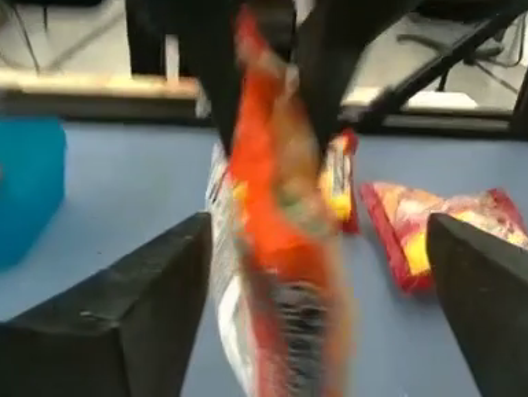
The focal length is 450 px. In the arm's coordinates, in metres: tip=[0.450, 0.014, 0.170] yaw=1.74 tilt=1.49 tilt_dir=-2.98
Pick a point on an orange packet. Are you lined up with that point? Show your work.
Orange packet: pixel (296, 296)
Going straight down, the gripper lands at: (322, 231)
Offset right in the image ≈ -0.005 m
Offset up in the image ≈ -0.014 m
Image right, in the arm's axes = (cos(yaw), sin(yaw)) = (cos(1.74), sin(1.74)) = (-0.168, 0.986)
Image up, in the arm's axes = (-sin(yaw), cos(yaw)) = (-0.986, -0.168)
Move = offset right × image right + offset up × image up = -0.005 × (-0.168, 0.986) + (-0.014) × (-0.986, -0.168) = (0.015, -0.003) m
Target = tip + move = (0.450, 0.014) + (0.015, -0.003) = (0.465, 0.011) m
Length of the move = √(0.015² + (-0.003)²) = 0.015 m
Lined up (within 0.02 m)? 0.015 < 0.02, so yes
